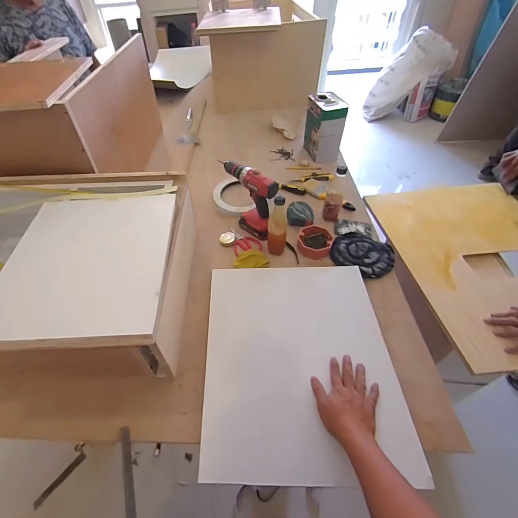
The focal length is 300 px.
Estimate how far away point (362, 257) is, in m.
0.864
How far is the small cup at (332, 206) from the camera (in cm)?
98.7
